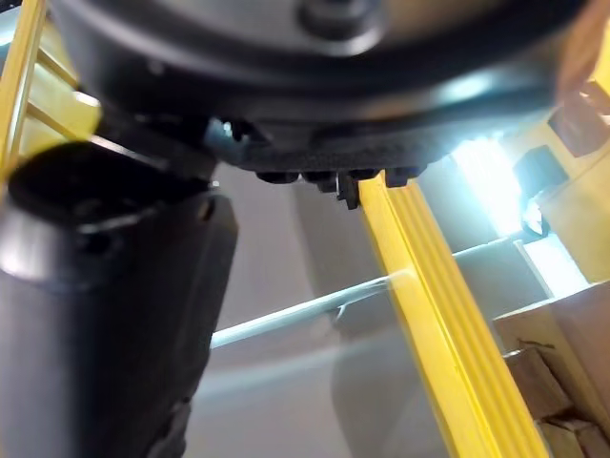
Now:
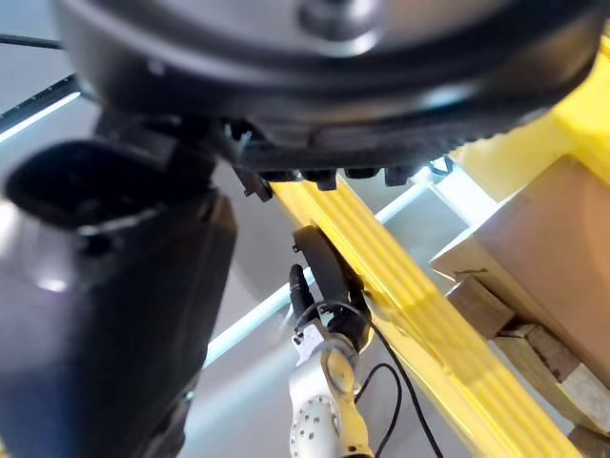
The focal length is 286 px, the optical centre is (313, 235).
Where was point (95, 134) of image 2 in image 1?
on the gripper
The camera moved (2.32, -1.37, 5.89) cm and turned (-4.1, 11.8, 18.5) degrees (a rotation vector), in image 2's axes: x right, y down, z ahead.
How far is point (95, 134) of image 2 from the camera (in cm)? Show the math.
Match in image 1: it moves with the camera, so can't triangulate
Depth ≈ 5.0 cm
